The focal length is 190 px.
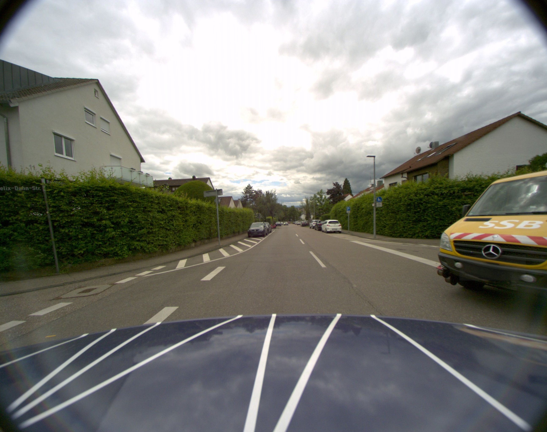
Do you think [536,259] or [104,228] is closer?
[536,259]

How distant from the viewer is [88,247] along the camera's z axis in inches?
250

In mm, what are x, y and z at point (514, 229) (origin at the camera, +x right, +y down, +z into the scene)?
(3991, 194, 3198)

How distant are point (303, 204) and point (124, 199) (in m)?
42.6

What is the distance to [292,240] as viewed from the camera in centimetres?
1591

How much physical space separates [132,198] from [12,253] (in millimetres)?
3210

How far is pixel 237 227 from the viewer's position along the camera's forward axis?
22069mm

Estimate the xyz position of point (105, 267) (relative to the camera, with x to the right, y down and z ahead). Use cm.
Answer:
(-593, 174, 675)

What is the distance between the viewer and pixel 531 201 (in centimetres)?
410

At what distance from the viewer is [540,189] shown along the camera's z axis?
344cm

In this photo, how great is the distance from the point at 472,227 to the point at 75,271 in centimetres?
1077

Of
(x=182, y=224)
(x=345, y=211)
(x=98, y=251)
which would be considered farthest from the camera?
(x=345, y=211)

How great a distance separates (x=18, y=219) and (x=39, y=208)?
3.21 ft

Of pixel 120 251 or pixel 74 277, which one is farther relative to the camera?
pixel 120 251

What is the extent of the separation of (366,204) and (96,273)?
2100cm

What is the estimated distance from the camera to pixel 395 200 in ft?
48.0

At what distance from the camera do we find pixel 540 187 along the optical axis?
3.48 m

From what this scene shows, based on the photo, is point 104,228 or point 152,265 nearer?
point 104,228

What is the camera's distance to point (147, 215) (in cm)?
807

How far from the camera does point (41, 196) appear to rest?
5.50m

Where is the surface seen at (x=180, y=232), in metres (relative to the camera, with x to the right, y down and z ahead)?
(-5.09, 0.79, 10.37)

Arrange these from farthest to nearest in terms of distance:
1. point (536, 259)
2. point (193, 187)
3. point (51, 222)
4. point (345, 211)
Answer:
point (345, 211), point (193, 187), point (51, 222), point (536, 259)

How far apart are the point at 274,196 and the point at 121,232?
137ft
